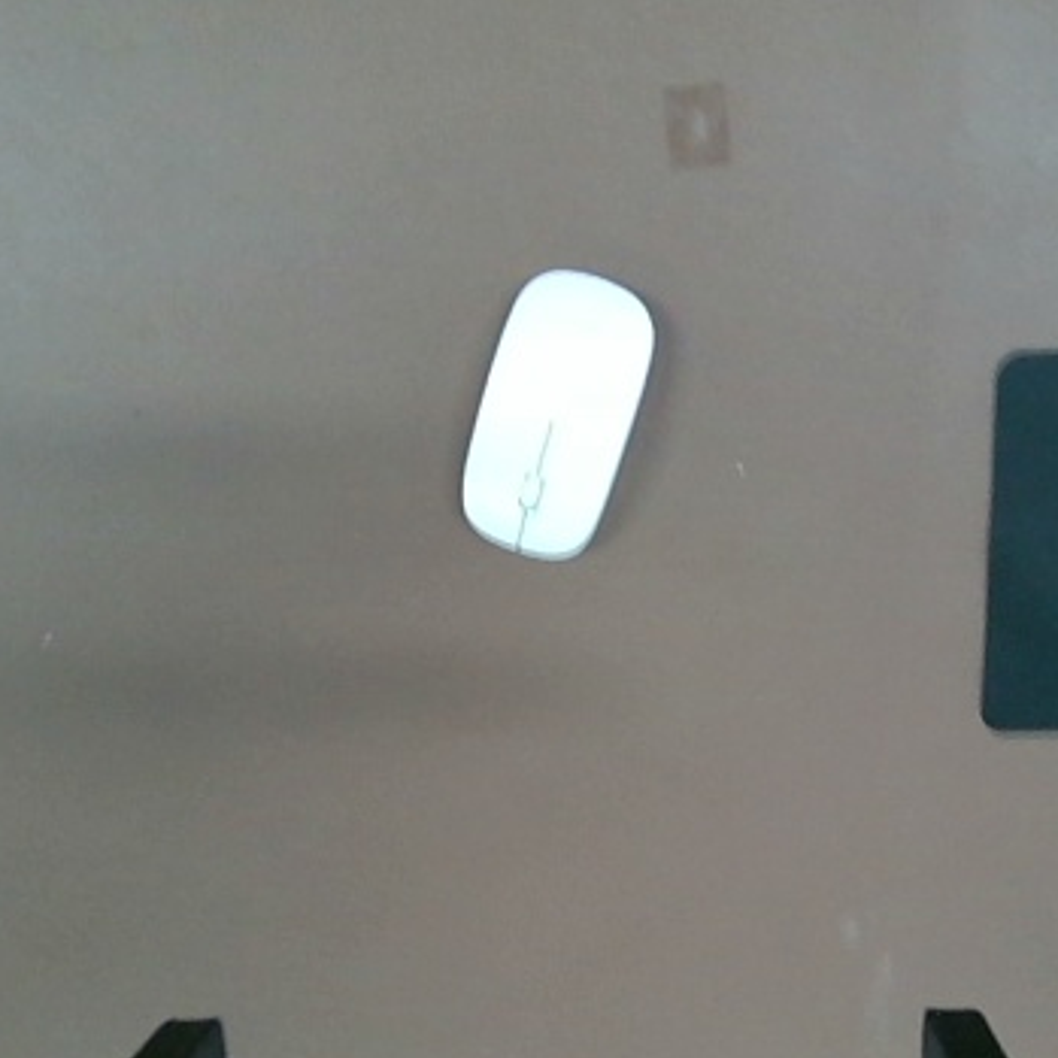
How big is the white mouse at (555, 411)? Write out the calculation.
True size ≈ 11.3 cm
Endpoints: (510, 550), (600, 279)
Size in pixels = √((600 − 510)² + (550 − 279)²) = 286 px
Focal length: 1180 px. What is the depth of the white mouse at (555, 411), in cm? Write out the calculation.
Distance from the camera = focal length × true size ÷ size in pixels = 1180 × 11.3 ÷ 286 = 46.6 cm
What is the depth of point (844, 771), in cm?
51.5
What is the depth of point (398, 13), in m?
0.44
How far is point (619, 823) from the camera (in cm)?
52.3
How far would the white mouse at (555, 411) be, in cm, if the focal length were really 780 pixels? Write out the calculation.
Distance from the camera = focal length × true size ÷ size in pixels = 780 × 11.3 ÷ 286 = 30.8 cm
